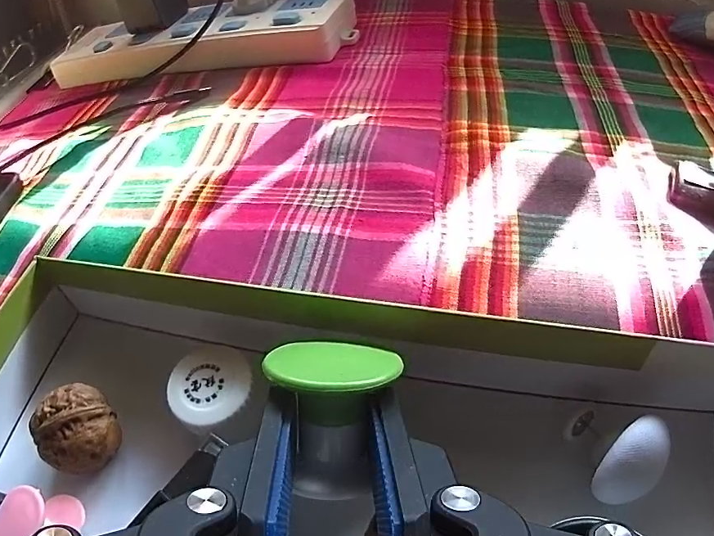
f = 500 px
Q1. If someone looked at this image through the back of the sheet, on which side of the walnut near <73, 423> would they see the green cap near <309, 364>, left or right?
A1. left

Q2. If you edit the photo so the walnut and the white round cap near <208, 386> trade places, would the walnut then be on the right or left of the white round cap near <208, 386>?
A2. right

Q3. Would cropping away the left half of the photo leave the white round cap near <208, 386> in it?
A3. no

